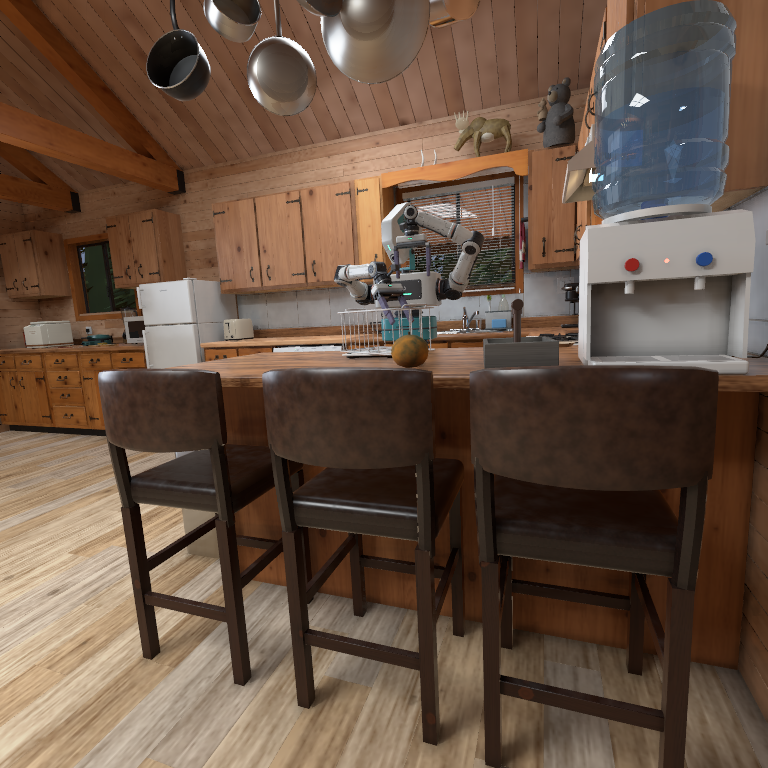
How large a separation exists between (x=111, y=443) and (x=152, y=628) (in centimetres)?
62.9

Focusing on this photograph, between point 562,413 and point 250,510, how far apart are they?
4.548 ft

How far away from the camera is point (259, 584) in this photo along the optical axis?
1.814 metres

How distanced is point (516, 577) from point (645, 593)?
404 millimetres

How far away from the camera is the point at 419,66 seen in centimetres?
309.1

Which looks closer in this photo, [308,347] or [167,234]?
[308,347]

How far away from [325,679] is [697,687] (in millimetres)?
1048

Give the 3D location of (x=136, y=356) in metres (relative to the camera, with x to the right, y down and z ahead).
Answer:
(-2.268, -0.252, 4.053)

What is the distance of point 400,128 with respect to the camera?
3537 mm

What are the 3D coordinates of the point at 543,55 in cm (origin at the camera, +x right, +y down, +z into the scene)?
(105.2, -216.7, 291.7)

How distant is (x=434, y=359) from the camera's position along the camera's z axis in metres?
1.469

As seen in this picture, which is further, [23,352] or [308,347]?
[23,352]

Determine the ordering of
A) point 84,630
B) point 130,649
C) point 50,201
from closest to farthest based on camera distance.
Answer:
point 130,649 → point 84,630 → point 50,201

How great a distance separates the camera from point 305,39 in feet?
9.923

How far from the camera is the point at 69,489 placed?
3.024 m

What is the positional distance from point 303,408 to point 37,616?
155.9 centimetres

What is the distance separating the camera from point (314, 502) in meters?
1.138

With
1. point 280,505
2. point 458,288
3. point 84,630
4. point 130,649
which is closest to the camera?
point 280,505

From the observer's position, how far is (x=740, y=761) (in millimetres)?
1025

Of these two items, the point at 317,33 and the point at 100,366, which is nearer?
the point at 317,33

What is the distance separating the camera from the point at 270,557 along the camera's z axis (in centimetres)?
144.7

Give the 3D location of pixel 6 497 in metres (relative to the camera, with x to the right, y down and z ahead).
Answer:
(-2.506, 0.753, 2.936)

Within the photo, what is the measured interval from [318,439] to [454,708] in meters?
0.851
